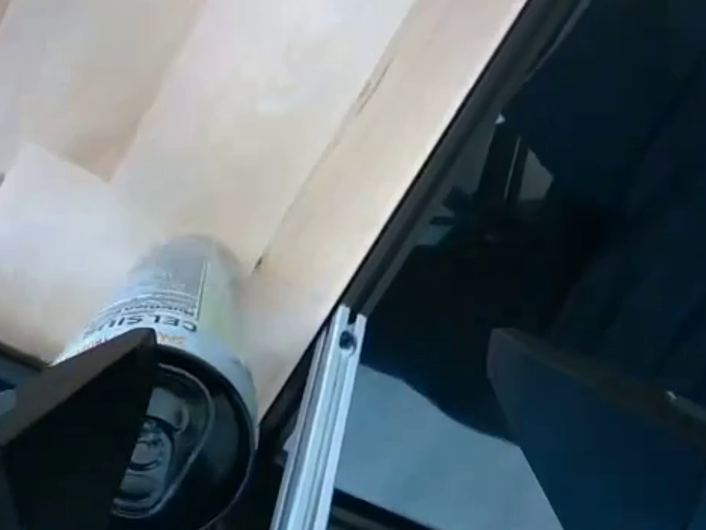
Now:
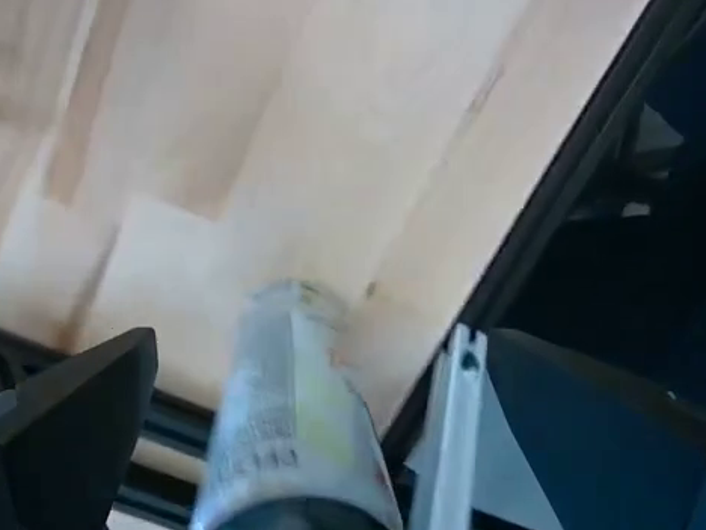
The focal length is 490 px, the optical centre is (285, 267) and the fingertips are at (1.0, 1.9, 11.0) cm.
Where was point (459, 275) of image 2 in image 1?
[342, 259]
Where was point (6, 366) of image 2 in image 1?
out of view
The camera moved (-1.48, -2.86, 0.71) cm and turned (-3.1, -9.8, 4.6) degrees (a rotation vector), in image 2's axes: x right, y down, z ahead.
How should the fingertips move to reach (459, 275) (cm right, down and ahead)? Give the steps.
In image 1: (342, 259)
Lens distortion: small
With the camera's turn undone = (342, 259) rotated by (3.1, 9.8, -4.6) degrees = (428, 223)
Disparity in y = 223 - 275 = -52 px
Pixels from centre = 223 - 267 = -44 px
Depth = (focal length * move down - pixels from centre * move ahead) / disparity = (490 * (-2.86) - (-44) * 0.71) / (-52) = (-1401.4 - (-31.24)) / (-52) = -1370.16 / (-52) = 26.3 cm
Right of the camera = (x - centre x) * depth / focal length = (459 - 285) * 26.3 / 490 = 9.3 cm
Down from the camera = (y - centre y) * depth / focal length = (275 - 267) * 26.3 / 490 = 0.4 cm
Offset = (right, down, depth) - fingertips = (9.3, 0.4, 26.3) - (1.0, 1.9, 11.0) = (8.3, -1.5, 15.3) cm
If I closed now, would that point be between the fingertips? no
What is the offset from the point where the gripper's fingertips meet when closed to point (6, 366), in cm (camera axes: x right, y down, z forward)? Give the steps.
In image 1: out of view, so can't triangulate
Depth ~ 24.5 cm
Right of the camera ~ -14.1 cm
Down from the camera ~ 5.0 cm
Offset = (right, down, depth) - fingertips = (-14.1, 5.0, 24.5) - (1.0, 1.9, 11.0) = (-15.1, 3.1, 13.5) cm
If I closed now, would that point be between the fingertips? no
